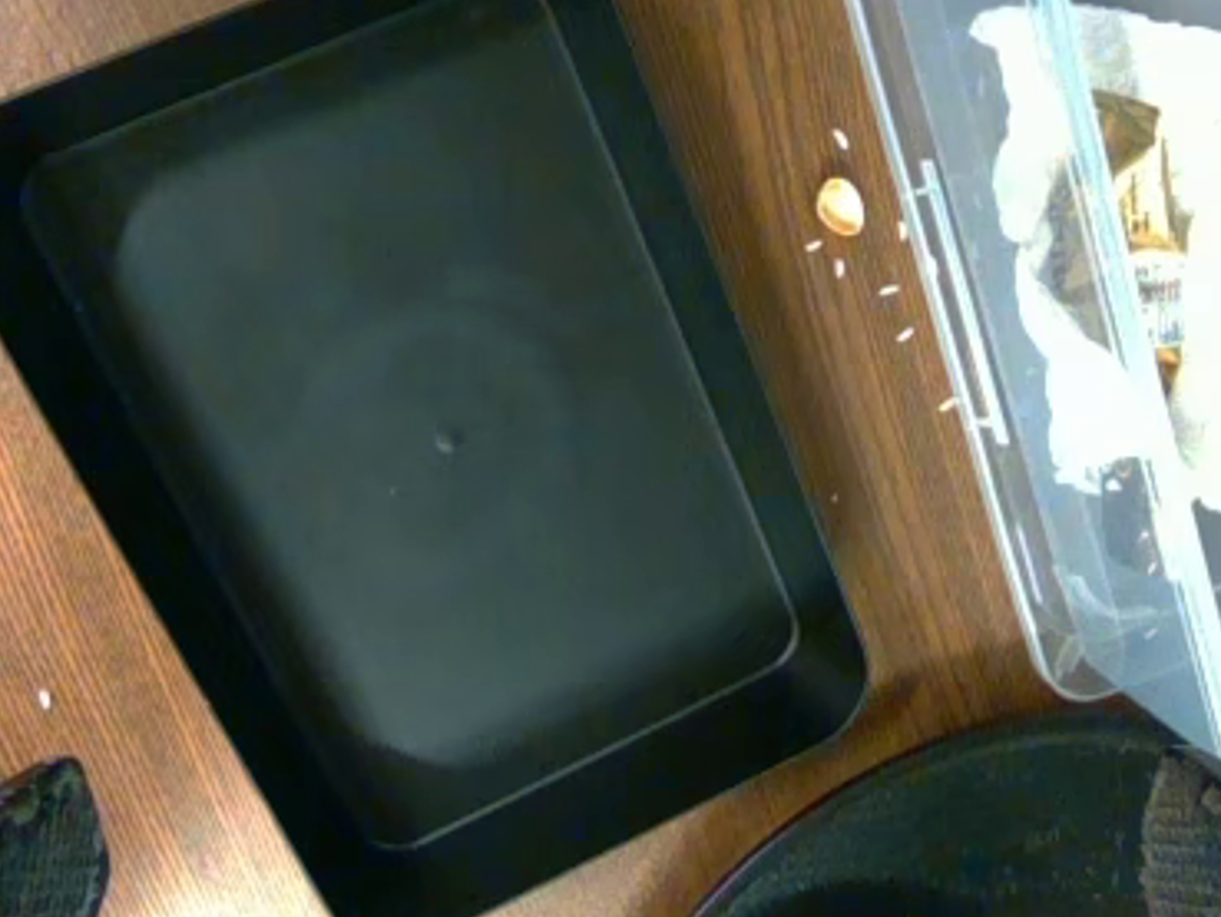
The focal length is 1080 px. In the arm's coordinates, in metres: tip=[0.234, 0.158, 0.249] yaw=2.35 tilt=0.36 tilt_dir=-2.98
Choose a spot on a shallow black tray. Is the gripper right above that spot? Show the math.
Shallow black tray: pixel (322, 233)
Where the gripper would land: (455, 411)
Gap right in the picture ~ -0.039 m
Gap up in the picture ~ 0.056 m
Picture right, in the arm's axes = (cos(yaw), sin(yaw)) = (cos(2.35), sin(2.35)) = (-0.703, 0.711)
Picture up, in the arm's axes = (-sin(yaw), cos(yaw)) = (-0.711, -0.703)
Move = gap right * picture right + gap up * picture up = -0.039 * (-0.703, 0.711) + 0.056 * (-0.711, -0.703) = (-0.012, -0.067) m
Target = tip + move = (0.234, 0.158) + (-0.012, -0.067) = (0.222, 0.091) m
Length of the move = sqrt((-0.012)**2 + (-0.067)**2) = 0.068 m
Lined up (within 0.02 m)? 0.068 >= 0.02, so no
